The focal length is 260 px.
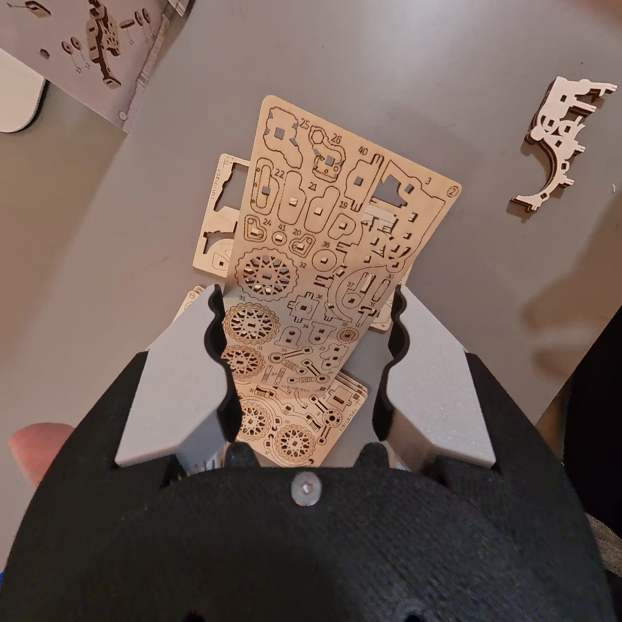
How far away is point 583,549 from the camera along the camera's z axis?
0.151 feet

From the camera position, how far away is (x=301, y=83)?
19.1 centimetres

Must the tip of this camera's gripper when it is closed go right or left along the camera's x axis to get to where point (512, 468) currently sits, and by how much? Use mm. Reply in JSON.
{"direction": "right", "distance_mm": 44}

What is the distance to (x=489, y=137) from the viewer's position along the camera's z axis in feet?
0.617

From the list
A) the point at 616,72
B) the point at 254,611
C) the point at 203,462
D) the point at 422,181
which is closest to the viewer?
the point at 254,611

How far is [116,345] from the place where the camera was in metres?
0.227

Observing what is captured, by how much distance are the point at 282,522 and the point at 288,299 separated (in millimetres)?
117

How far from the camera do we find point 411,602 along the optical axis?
0.124ft

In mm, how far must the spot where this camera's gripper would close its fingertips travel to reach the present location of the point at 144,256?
154

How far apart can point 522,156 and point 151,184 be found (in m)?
0.280

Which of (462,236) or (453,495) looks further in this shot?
(462,236)

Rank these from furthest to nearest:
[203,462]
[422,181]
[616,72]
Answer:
1. [616,72]
2. [422,181]
3. [203,462]

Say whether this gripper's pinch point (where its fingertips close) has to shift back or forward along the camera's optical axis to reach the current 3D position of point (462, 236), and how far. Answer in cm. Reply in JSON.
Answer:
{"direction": "forward", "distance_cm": 4.5}

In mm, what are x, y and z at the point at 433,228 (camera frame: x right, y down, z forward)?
(65, -44, 139)

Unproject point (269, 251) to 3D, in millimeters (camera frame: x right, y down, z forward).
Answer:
(-23, -33, 142)

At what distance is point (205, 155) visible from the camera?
0.202 meters

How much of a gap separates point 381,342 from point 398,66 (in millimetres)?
202

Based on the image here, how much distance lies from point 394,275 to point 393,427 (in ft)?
0.318

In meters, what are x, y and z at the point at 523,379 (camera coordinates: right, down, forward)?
(0.169, 0.055, 0.208)

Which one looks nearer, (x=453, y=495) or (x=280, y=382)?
(x=453, y=495)

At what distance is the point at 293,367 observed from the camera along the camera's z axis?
0.187 m

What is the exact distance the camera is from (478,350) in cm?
20.8

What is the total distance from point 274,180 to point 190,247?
0.386 feet

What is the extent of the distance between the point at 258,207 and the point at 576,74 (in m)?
0.240

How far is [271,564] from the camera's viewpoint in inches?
1.62

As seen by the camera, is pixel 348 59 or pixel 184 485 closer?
pixel 184 485

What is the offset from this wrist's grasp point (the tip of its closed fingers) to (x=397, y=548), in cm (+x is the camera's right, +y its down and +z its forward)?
(1.4, 5.3, -11.0)
